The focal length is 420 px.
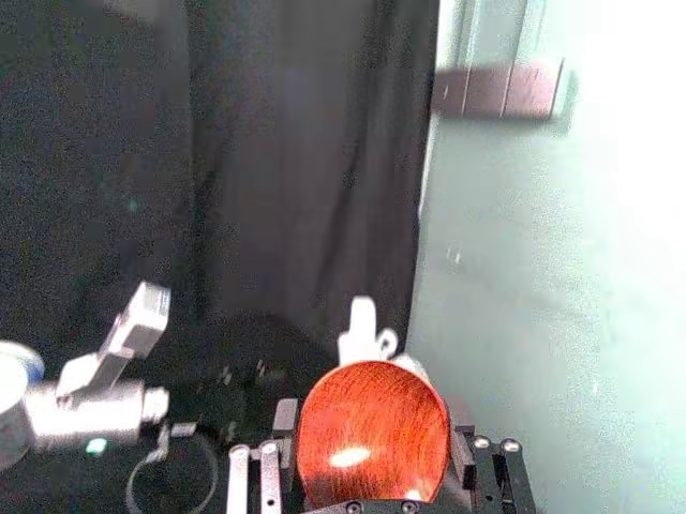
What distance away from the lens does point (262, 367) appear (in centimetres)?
48.8

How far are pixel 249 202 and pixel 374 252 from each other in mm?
317

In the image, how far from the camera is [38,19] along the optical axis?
1.924 ft

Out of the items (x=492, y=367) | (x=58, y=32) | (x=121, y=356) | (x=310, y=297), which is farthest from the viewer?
(x=310, y=297)

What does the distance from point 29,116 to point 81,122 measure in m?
0.066

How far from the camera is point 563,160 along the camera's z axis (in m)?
0.738

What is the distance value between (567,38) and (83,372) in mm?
844

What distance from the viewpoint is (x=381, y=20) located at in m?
0.834

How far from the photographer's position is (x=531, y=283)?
80.5 centimetres

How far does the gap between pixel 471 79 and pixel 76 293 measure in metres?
0.829

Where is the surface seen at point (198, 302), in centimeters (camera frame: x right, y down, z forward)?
(-29.4, 9.1, 86.3)

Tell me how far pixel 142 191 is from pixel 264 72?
1.001ft

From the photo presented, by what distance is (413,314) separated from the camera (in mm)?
1055

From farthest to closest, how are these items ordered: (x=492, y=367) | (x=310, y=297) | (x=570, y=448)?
(x=310, y=297) → (x=492, y=367) → (x=570, y=448)

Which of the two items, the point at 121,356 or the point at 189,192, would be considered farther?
the point at 189,192

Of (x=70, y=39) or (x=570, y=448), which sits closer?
(x=70, y=39)

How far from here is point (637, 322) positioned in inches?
26.51

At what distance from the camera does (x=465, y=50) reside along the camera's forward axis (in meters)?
0.865

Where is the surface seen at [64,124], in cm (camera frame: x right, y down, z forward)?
(-42.6, -20.5, 64.1)

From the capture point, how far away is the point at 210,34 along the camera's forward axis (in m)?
0.699

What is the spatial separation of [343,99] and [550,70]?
37.8cm

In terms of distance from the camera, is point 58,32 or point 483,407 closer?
point 58,32

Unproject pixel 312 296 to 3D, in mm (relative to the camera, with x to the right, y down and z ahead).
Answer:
(-70, 89, 991)
